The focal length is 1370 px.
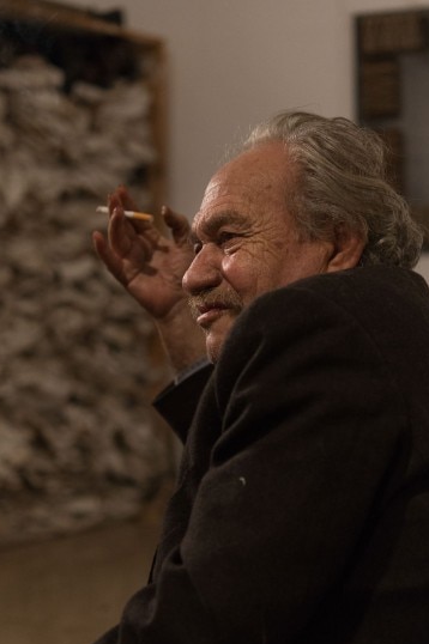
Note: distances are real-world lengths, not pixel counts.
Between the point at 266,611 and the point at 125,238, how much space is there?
1.12 m

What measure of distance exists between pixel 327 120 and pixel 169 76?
4.47m

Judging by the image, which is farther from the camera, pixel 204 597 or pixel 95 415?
pixel 95 415

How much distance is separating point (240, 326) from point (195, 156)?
184 inches

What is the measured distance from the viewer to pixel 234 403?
1.27 meters

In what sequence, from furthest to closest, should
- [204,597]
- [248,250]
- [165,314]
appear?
[165,314]
[248,250]
[204,597]

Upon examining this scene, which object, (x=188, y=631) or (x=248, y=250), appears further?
(x=248, y=250)

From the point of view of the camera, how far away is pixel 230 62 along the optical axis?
576cm

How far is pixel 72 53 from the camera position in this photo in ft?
18.5

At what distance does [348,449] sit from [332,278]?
186mm

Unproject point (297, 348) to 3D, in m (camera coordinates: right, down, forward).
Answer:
(0.08, 0.02, 1.25)

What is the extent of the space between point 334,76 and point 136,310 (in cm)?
128

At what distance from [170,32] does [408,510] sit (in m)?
4.87

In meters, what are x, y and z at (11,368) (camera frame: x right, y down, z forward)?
(-0.78, 0.18, 5.27)

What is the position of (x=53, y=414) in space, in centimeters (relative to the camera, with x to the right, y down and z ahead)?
(-65, 37, 550)

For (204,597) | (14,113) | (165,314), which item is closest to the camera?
(204,597)

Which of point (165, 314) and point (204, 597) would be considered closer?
point (204, 597)

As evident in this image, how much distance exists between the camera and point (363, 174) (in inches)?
60.8

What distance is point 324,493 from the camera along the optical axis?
3.99 ft

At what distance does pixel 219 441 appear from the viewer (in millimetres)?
1280

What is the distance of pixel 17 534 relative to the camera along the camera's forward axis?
5247mm

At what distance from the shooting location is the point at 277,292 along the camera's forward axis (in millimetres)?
1294

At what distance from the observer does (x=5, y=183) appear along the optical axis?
16.9ft
